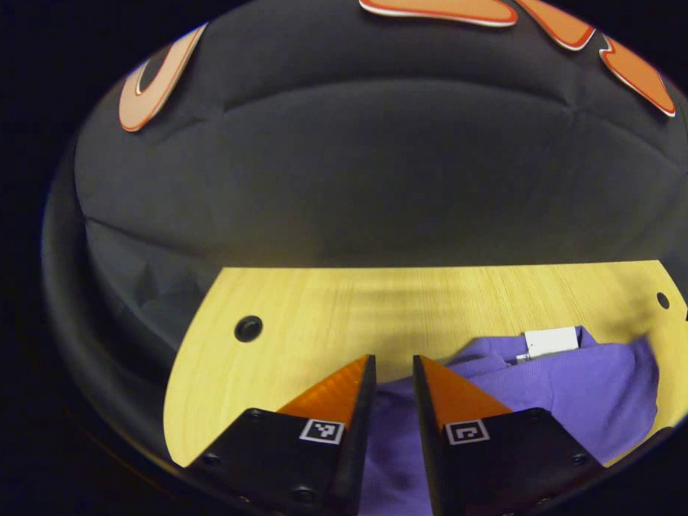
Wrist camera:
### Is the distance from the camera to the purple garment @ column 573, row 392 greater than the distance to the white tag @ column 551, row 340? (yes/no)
no

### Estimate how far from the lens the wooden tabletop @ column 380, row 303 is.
roughly 36.1 cm

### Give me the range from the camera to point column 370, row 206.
roughly 26.4 cm

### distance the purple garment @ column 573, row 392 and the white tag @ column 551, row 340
roughly 10.0 cm

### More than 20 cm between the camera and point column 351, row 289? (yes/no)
yes

